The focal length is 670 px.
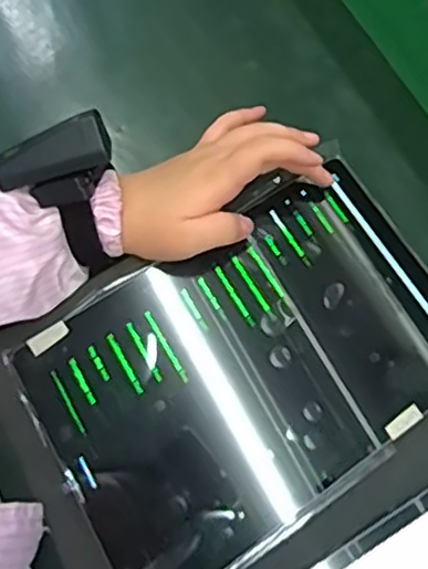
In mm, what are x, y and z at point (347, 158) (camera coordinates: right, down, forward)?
(97, -92, 479)

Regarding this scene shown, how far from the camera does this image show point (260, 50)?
0.52 meters

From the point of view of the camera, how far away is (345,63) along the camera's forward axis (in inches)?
20.63

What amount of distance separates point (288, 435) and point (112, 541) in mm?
114

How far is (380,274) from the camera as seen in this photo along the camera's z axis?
1.501ft

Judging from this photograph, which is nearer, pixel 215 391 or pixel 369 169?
pixel 215 391

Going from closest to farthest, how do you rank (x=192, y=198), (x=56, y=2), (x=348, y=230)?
(x=192, y=198)
(x=348, y=230)
(x=56, y=2)

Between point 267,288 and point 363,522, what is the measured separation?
14.2 cm

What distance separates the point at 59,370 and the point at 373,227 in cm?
22.6

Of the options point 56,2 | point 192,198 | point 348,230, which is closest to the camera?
point 192,198

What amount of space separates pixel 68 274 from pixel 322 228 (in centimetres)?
17.2

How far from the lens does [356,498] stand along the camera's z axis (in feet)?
1.43

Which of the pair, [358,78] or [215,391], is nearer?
[215,391]

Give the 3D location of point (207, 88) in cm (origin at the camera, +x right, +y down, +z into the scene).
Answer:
(-0.6, -15.7, 52.1)

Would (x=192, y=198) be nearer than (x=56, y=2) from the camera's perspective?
Yes

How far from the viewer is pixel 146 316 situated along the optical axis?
17.41 inches

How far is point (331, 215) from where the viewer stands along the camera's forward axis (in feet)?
1.52

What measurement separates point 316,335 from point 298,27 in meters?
0.26

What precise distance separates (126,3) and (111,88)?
0.260ft

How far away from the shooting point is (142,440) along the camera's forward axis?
428 millimetres

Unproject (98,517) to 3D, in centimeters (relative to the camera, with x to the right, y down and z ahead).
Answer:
(-6.4, 12.5, 41.9)

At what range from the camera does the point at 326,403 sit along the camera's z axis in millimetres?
436

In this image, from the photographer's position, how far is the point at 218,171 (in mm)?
410
